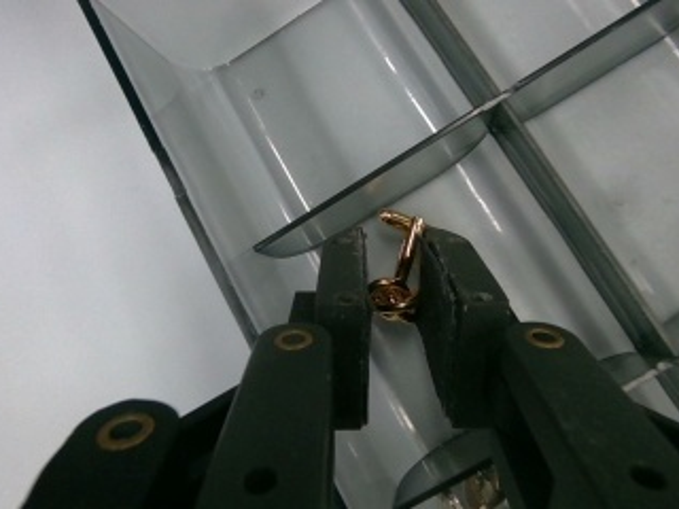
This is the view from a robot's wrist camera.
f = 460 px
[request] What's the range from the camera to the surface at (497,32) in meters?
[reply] It's roughly 0.116 m from the lens.
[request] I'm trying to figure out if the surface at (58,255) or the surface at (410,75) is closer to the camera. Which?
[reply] Closer: the surface at (410,75)
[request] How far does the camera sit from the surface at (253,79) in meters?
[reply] About 0.131 m from the camera.
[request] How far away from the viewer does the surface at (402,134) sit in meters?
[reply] Maybe 0.118 m.
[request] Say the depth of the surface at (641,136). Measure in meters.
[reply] It's about 0.104 m away.
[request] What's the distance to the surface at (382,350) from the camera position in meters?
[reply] 0.111 m.
